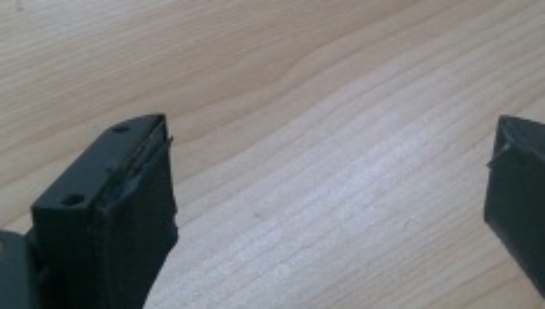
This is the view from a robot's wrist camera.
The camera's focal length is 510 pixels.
300 mm — is the spot at pixel column 345, row 169 closer than that to the camera?
Answer:
yes
Report the point-to-point distance between the spot at pixel column 160, row 127 and the spot at pixel column 3, row 277. No need to be exact.
Answer:
The actual distance between the spot at pixel column 160, row 127 and the spot at pixel column 3, row 277 is close to 42 mm.
Quick one: depth of the spot at pixel column 160, row 127? No need to be exact.
Answer:
The z-distance from the camera to the spot at pixel column 160, row 127 is 102 mm.
Which one is more in the foreground, the spot at pixel column 436, row 108 or the spot at pixel column 263, row 197?
Answer:
Out of the spot at pixel column 436, row 108 and the spot at pixel column 263, row 197, closest to the camera is the spot at pixel column 263, row 197.
What's the distance from my viewpoint to the spot at pixel column 3, row 277? No need to be exact.
Answer:
The camera is separated from the spot at pixel column 3, row 277 by 69 mm.
From where this photo was taken, how far away is the spot at pixel column 120, row 83? No need to be exact.
Answer:
Measured from the camera, the spot at pixel column 120, row 83 is 207 mm away.
